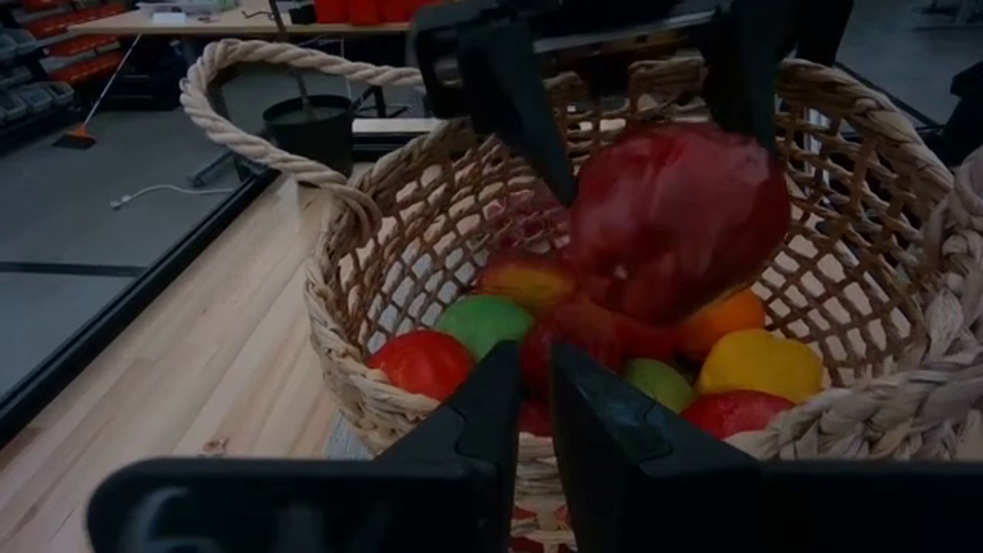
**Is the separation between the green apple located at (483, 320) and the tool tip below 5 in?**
no

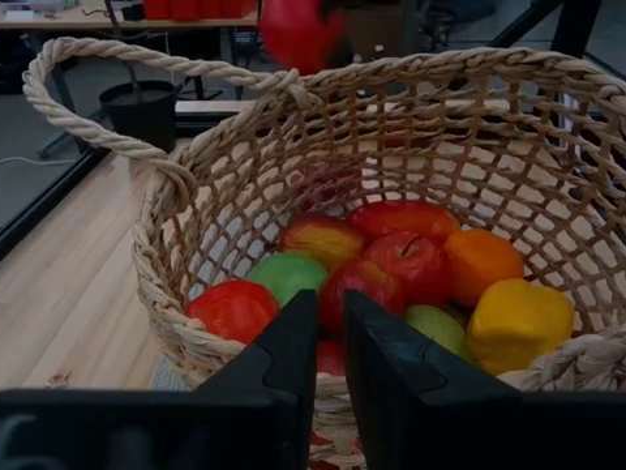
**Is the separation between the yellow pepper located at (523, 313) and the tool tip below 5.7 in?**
no

